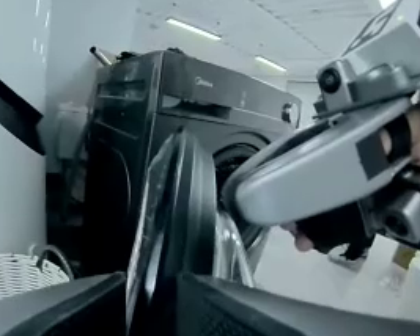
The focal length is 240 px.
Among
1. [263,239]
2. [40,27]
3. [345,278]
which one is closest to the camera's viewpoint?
[40,27]

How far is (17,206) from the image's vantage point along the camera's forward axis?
1.271 ft

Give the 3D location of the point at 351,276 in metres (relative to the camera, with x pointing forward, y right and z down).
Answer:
(2.018, 1.327, 0.977)

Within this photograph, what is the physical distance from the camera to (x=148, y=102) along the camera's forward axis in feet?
1.587

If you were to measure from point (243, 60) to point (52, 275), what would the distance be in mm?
5966

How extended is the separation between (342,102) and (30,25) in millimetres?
547

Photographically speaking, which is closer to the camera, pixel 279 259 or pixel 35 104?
pixel 35 104

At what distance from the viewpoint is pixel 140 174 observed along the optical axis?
505mm

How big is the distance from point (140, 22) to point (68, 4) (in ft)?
9.706

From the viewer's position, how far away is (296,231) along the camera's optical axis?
0.163m

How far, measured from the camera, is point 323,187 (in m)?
0.111

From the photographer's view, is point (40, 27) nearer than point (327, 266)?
Yes

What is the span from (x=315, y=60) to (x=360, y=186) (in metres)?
5.928

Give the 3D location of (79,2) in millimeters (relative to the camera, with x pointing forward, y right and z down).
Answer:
(1318, -886, -1234)

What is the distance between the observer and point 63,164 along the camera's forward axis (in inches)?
51.73

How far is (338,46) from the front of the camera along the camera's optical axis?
4.072 meters

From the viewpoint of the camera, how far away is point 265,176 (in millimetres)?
113

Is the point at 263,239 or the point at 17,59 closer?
the point at 17,59

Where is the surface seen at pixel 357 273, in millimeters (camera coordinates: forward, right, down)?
(2089, 1438, 986)

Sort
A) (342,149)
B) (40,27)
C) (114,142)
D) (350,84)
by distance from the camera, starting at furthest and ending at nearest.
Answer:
(114,142) > (40,27) > (350,84) > (342,149)

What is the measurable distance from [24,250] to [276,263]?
6.609 feet

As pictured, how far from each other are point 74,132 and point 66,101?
39.0 centimetres

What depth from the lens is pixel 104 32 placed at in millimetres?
1559
